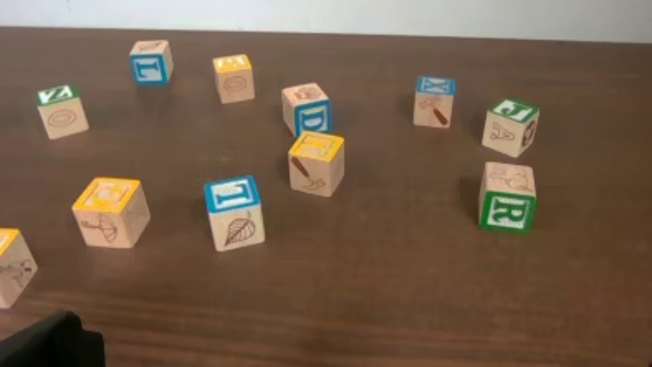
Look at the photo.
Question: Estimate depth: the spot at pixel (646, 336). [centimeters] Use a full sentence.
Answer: The distance from the camera to the spot at pixel (646, 336) is 27.2 centimeters.

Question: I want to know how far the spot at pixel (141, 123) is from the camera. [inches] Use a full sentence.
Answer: The spot at pixel (141, 123) appears at a camera distance of 17.8 inches.

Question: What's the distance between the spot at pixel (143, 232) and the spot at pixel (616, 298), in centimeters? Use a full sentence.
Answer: The straight-line distance between the spot at pixel (143, 232) and the spot at pixel (616, 298) is 28.2 centimeters.

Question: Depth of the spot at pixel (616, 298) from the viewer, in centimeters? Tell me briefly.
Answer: The depth of the spot at pixel (616, 298) is 29.2 centimeters.

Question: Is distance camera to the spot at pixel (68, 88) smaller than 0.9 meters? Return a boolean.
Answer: True

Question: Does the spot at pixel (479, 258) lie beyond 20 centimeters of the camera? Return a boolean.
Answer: True

